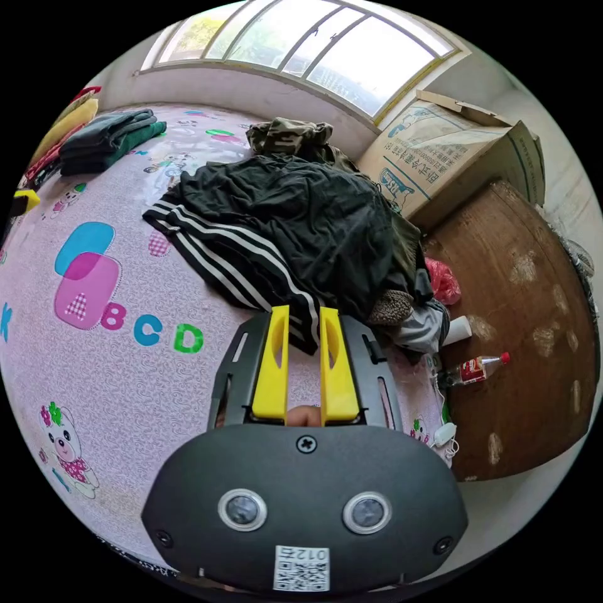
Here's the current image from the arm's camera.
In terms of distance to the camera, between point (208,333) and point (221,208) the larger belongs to point (221,208).
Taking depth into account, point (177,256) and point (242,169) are 336 millimetres apart.
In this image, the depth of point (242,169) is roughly 405 millimetres.
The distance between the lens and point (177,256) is 282 millimetres.
